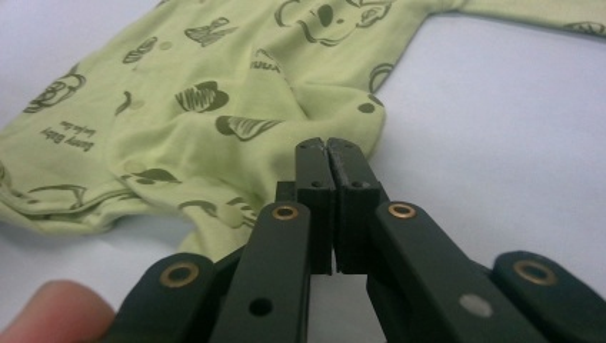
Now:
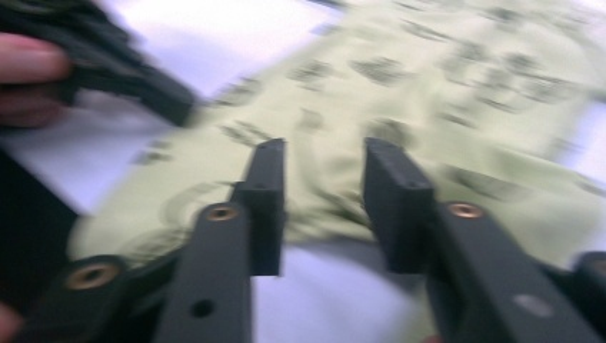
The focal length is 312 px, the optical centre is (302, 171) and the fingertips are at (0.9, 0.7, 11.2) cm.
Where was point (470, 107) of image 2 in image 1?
[293, 50]
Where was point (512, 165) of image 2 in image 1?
[311, 100]
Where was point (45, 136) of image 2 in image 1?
out of view
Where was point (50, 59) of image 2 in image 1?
out of view
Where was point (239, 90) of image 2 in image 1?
[56, 89]
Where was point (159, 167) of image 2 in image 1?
out of view
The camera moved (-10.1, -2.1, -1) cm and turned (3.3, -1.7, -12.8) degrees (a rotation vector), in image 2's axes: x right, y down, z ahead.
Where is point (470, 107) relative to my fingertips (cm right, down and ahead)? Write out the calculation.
Same point in image 1: (293, 50)
Lens distortion: small
Without the rotation = (293, 50) rotated by (-3.3, 1.7, 12.8) degrees = (327, 72)
Disparity in x = 327 - 470 = -143 px
Pixels from centre = 327 - 302 = 25 px
Depth = (focal length * move right - pixels from centre * move ahead) / disparity = (312 * (-10.1) - 25 * (-1)) / (-143) = (-3151.2 - (-25)) / (-143) = -3126.2 / (-143) = 21.9 cm
Right of the camera ~ 12.0 cm
Down from the camera ~ -4.5 cm
Offset = (right, down, depth) - fingertips = (12.0, -4.5, 21.9) - (0.9, 0.7, 11.2) = (11.1, -5.2, 10.7) cm
Would closing now pinch that exact spot? no
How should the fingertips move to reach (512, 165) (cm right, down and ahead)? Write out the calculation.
Same point in image 1: (311, 100)
Lens distortion: small
Without the rotation = (311, 100) rotated by (-3.3, 1.7, 12.8) degrees = (333, 123)
Disparity in x = 333 - 512 = -179 px
Pixels from centre = 333 - 302 = 31 px
Depth = (focal length * move right - pixels from centre * move ahead) / disparity = (312 * (-10.1) - 31 * (-1)) / (-179) = (-3151.2 - (-31)) / (-179) = -3120.2 / (-179) = 17.4 cm
Right of the camera = (x - centre x) * depth / focal length = (512 - 302) * 17.4 / 312 = 11.7 cm
Down from the camera = (y - centre y) * depth / focal length = (165 - 171) * 17.4 / 312 = -0.3 cm
Offset = (right, down, depth) - fingertips = (11.7, -0.3, 17.4) - (0.9, 0.7, 11.2) = (10.8, -1.0, 6.2) cm
Would closing now pinch that exact spot? no
